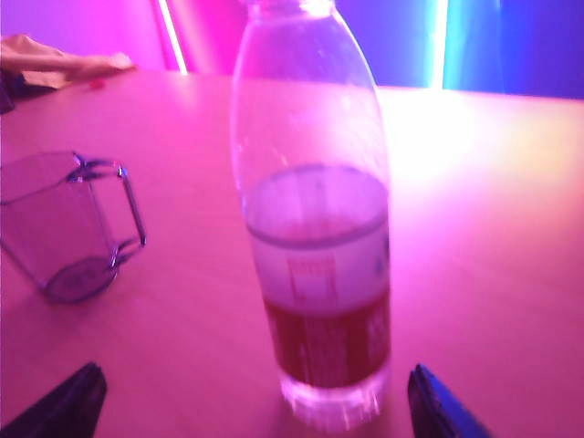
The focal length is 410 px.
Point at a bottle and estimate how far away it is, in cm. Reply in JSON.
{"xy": [308, 152], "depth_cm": 14.6}
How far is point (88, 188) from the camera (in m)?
0.309
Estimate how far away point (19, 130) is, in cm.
73.0
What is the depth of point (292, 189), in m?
0.149
